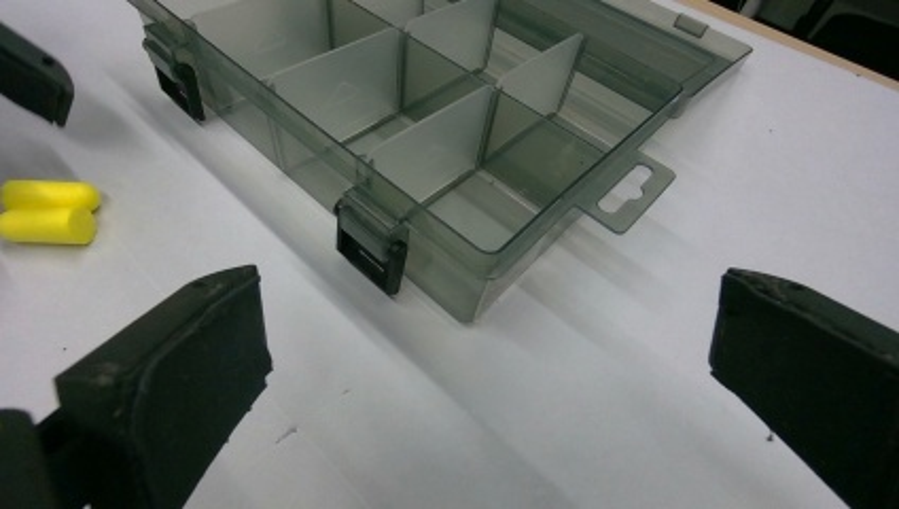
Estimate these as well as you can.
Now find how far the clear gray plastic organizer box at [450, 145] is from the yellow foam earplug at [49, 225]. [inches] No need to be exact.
5
